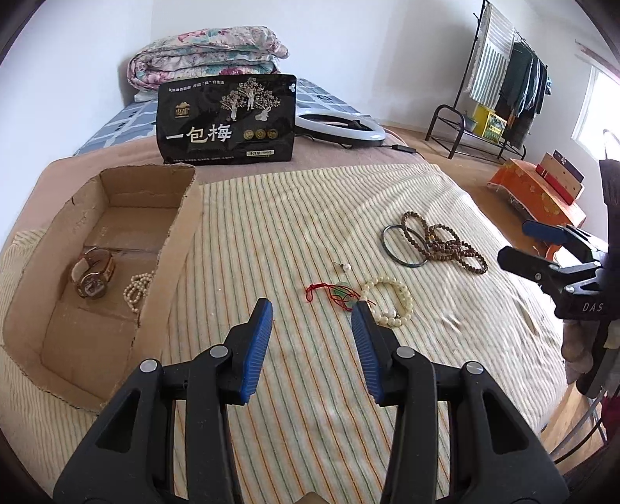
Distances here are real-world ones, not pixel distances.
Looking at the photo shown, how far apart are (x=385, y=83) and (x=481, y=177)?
1.05m

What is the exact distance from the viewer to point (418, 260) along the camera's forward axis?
0.28 metres

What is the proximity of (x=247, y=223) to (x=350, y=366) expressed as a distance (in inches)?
7.53

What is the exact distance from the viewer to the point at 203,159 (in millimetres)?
351

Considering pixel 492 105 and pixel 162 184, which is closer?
pixel 162 184

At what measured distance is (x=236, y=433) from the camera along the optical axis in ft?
0.44

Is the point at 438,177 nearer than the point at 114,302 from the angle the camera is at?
No

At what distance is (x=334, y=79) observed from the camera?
1.39 metres

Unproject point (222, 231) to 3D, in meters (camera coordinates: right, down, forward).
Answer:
(-0.100, -0.023, 0.262)

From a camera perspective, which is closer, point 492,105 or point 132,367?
point 132,367

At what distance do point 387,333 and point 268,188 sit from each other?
0.28m

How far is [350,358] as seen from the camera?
7.40 inches

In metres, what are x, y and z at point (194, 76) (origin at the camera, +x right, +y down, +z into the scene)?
(-0.506, -0.758, 0.750)

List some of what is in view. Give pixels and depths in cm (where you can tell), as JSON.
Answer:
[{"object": "cardboard box", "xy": [181, 218], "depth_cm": 19.2}, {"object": "black snack bag", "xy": [228, 120], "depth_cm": 33.2}, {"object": "ring light", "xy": [341, 126]}, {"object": "clothes rack", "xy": [501, 89]}, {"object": "orange box", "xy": [540, 194]}, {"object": "cream bead bracelet", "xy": [389, 300]}]

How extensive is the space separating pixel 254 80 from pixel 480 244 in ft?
1.48

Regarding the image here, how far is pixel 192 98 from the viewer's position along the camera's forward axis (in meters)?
0.29

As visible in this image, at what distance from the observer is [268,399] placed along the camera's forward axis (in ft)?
0.51

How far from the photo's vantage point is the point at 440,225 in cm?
32.4
